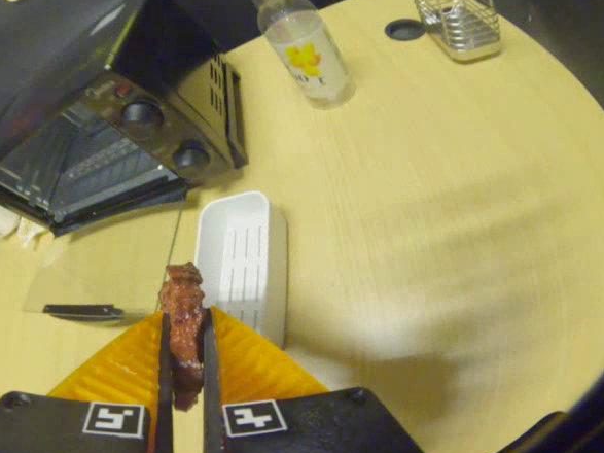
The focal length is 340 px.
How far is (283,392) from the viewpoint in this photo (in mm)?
88

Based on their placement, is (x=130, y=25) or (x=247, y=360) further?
(x=130, y=25)

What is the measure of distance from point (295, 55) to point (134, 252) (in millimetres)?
314

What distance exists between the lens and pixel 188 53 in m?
0.30

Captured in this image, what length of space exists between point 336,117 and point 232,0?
363mm

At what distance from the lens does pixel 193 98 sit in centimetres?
27.0

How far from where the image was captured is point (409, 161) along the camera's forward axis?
298 mm

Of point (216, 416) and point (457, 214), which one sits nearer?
point (216, 416)

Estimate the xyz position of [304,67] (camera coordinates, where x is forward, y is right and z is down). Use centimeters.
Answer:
(29.1, 1.3, -17.1)

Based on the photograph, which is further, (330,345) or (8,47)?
(8,47)

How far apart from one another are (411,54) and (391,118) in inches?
4.73

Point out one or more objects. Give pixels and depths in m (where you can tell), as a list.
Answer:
- food (184, 321): 0.121 m
- wire basket (454, 10)

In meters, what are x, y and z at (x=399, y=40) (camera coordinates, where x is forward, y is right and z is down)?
(0.360, 0.154, -0.256)

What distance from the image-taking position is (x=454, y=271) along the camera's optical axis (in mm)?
237

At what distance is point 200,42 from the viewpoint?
33.8 centimetres

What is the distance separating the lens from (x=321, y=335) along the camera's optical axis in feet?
0.83

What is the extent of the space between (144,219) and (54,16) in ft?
1.69

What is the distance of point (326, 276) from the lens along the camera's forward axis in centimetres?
27.6
